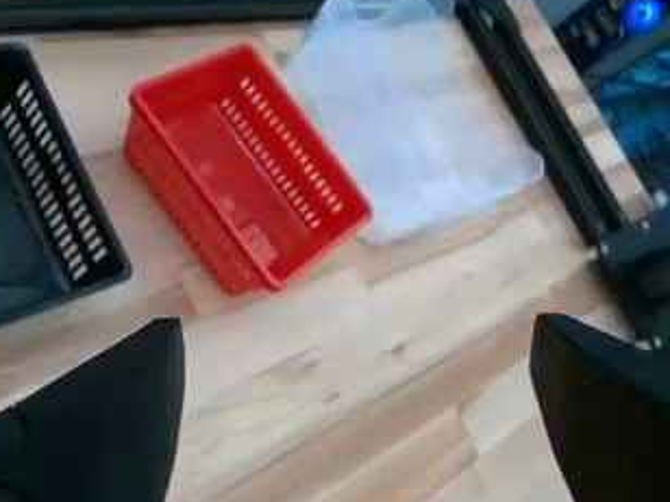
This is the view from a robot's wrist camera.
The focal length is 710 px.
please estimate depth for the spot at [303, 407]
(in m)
Approximately 0.482 metres.
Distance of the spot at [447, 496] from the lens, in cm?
Estimated at 52.7 centimetres.
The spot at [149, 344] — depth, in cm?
Somewhere near 9.3 centimetres.
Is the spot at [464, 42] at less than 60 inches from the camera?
Yes
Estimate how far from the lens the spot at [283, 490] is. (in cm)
Maybe 45.0 centimetres.
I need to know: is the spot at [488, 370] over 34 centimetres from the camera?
Yes
